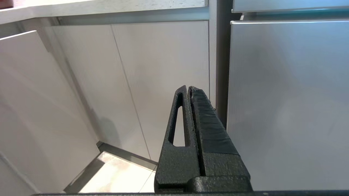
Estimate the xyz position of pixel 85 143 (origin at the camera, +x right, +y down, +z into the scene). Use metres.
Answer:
(-0.489, 0.245, 0.955)

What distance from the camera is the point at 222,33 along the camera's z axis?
421mm

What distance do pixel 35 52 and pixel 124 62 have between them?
0.389m

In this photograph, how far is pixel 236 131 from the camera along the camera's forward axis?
439 mm

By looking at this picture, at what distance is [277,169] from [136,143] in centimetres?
61.5

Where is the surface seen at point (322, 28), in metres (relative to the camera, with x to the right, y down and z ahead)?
(0.215, -0.102, 0.252)

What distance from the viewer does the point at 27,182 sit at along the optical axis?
74.6cm

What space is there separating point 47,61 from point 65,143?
40.2cm

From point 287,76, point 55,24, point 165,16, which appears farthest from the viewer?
point 55,24

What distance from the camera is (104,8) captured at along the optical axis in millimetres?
477

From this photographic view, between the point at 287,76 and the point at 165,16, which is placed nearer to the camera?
the point at 287,76

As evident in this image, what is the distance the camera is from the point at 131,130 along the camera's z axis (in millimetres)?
814

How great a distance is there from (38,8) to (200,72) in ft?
1.973

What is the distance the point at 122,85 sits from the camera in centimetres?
66.1

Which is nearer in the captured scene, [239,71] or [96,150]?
[239,71]

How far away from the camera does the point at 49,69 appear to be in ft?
2.408

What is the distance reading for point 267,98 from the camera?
13.83 inches
